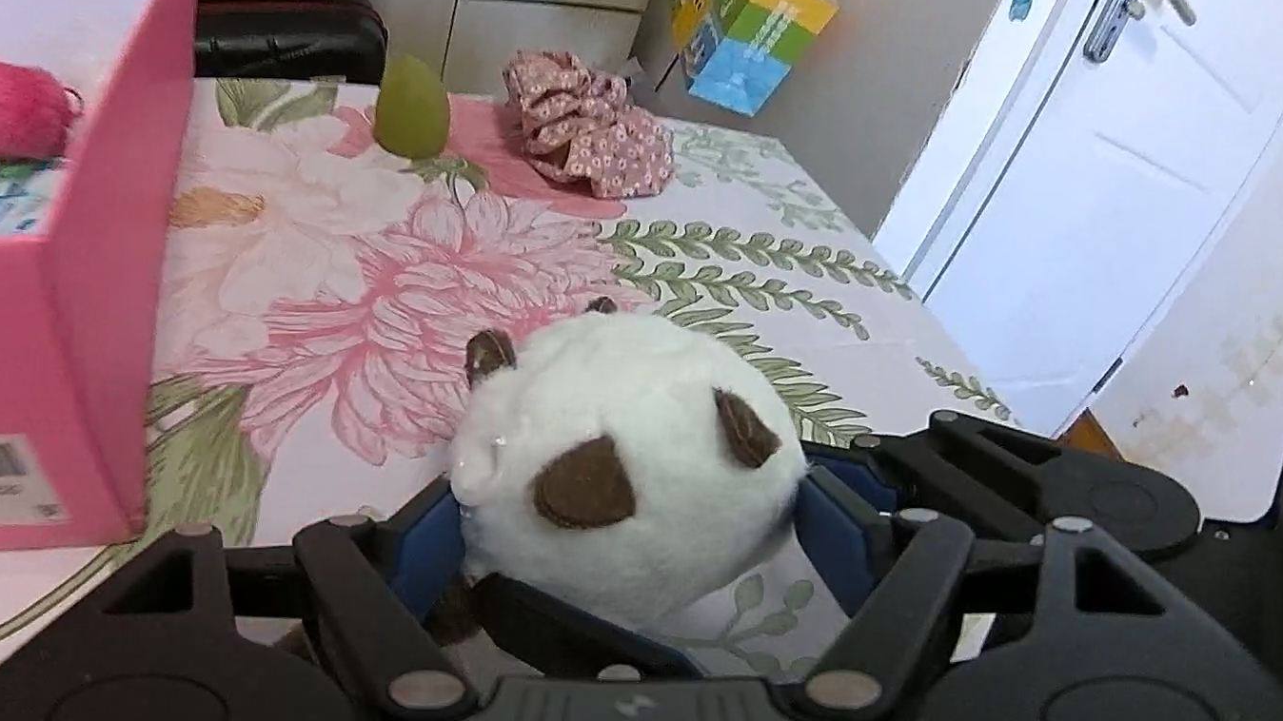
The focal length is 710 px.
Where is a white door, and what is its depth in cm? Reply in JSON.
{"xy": [1146, 113], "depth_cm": 77.3}
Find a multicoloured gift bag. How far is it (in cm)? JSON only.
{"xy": [751, 18], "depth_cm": 78.3}
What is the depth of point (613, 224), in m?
0.361
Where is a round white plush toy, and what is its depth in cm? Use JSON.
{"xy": [632, 465], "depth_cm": 13.0}
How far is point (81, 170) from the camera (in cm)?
11.5
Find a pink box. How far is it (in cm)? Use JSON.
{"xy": [99, 265], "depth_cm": 13.5}
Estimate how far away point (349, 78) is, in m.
0.793
